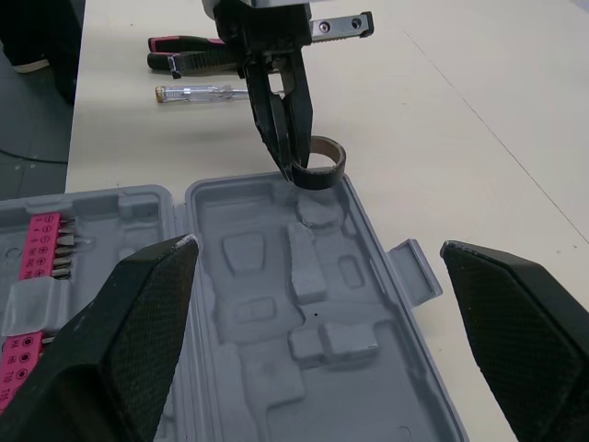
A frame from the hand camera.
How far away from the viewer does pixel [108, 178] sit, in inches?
10.5 in.
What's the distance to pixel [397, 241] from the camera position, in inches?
I'd estimate 10.4 in.
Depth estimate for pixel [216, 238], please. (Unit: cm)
I'd say 23.6 cm.
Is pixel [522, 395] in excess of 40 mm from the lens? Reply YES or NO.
YES
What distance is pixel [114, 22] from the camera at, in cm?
I'd estimate 39.9 cm.
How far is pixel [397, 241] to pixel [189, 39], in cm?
Best guess: 29.6 cm.
